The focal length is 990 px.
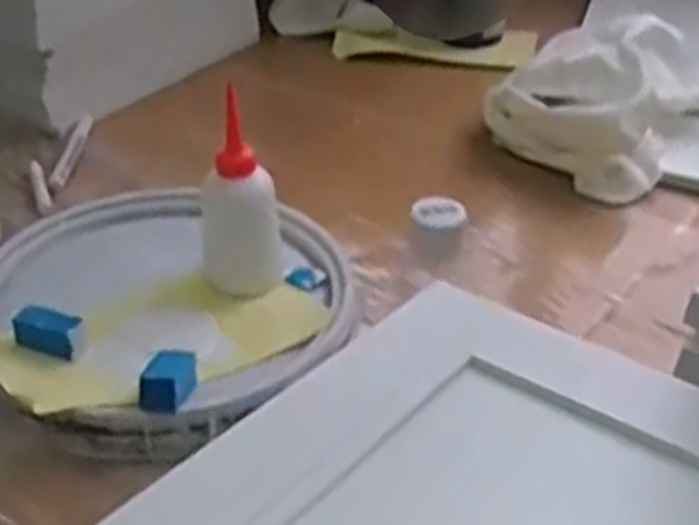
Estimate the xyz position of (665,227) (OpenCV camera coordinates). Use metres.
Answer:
(0.279, -0.030, 0.896)

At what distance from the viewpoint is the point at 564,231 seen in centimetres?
96.8

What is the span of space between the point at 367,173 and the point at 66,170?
1.230 feet

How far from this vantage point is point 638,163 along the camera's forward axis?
3.030ft

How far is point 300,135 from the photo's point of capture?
3.846 ft

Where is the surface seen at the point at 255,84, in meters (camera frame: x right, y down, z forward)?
(-0.112, -0.209, 1.172)

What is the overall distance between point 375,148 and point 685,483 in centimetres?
83.5

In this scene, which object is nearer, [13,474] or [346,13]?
[13,474]

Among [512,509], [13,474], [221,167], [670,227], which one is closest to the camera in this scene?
[512,509]

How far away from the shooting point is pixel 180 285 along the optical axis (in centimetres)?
73.9

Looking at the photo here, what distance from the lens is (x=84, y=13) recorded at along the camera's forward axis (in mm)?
985

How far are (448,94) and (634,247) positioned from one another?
39.5 cm

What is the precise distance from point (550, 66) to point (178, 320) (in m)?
0.496

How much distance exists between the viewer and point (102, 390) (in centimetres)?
65.7

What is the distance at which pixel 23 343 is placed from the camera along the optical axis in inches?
26.97

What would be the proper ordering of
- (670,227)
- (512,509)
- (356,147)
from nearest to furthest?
(512,509), (670,227), (356,147)

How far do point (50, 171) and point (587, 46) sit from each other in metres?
0.533

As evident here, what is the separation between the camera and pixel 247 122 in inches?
45.01

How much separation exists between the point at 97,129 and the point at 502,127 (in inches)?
16.24

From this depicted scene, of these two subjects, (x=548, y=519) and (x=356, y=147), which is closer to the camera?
(x=548, y=519)

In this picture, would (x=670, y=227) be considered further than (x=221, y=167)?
Yes

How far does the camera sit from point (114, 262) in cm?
83.1

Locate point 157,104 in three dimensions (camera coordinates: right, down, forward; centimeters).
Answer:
(-21.2, -17.3, 108.4)
